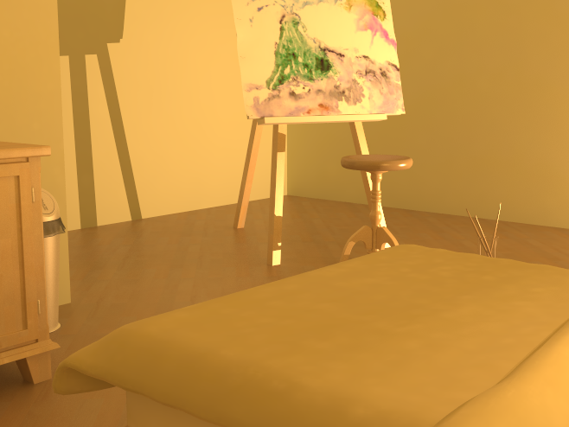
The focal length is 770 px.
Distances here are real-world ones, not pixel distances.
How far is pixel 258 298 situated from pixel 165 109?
12.3 ft

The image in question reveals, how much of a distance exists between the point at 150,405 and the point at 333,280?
0.57m

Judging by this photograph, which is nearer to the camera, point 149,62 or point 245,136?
point 149,62

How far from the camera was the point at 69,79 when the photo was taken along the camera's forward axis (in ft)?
15.4

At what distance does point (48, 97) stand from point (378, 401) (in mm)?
2283

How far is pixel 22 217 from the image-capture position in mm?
2239

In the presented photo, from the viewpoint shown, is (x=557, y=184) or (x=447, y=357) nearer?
(x=447, y=357)

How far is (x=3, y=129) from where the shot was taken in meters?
2.90

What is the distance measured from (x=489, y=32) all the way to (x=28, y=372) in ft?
12.5

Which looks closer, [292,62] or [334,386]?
[334,386]

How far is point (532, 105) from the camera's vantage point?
16.0 ft

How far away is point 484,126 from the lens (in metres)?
5.11

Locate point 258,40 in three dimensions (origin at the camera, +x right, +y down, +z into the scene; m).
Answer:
(-0.13, -0.87, 3.83)

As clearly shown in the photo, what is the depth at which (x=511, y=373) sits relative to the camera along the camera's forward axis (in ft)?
3.75

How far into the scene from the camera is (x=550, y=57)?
15.6ft

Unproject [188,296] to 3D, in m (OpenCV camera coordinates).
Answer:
(-0.41, 0.35, 3.31)

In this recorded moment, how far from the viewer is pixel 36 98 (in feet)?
9.82

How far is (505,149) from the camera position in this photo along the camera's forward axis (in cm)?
504

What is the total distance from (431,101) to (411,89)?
19cm

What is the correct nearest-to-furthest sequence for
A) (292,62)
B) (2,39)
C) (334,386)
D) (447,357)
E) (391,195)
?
1. (334,386)
2. (447,357)
3. (2,39)
4. (292,62)
5. (391,195)

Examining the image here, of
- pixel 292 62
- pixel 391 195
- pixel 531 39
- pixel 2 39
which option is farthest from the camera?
pixel 391 195

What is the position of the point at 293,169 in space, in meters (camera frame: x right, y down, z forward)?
(0.07, -0.36, 6.27)

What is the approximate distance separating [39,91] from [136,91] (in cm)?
210
